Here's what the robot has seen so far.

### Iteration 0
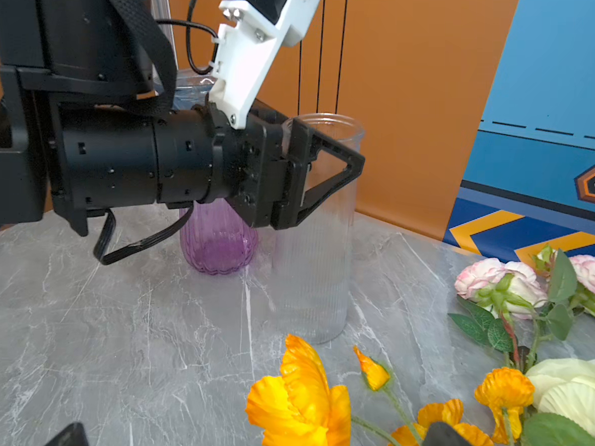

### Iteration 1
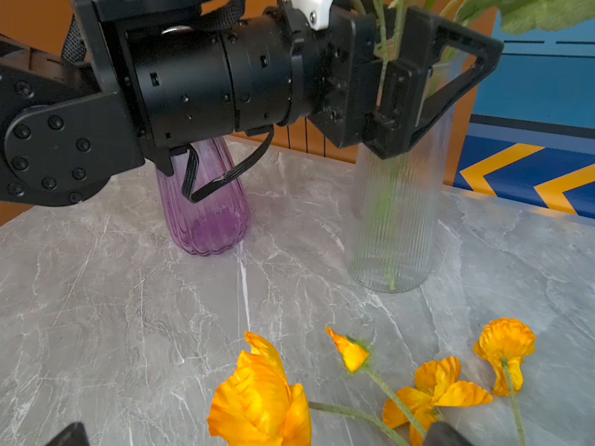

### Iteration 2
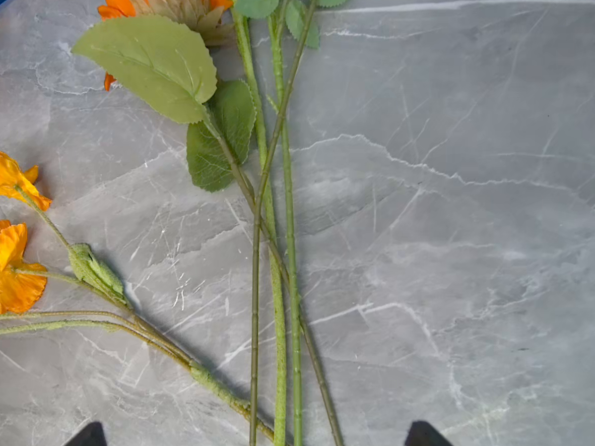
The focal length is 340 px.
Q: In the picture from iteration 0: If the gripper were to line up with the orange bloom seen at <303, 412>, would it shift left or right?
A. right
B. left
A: A
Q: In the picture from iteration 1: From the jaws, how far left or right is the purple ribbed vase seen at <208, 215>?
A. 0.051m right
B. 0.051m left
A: B
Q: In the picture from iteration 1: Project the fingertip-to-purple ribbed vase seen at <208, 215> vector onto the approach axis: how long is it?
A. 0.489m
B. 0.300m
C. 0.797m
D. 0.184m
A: B
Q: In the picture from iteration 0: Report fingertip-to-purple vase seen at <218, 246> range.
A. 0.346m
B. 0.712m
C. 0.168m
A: A
